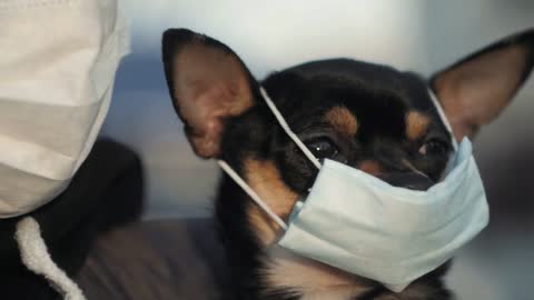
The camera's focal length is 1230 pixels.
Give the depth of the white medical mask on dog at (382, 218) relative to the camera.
Its depth is about 65.1 cm.
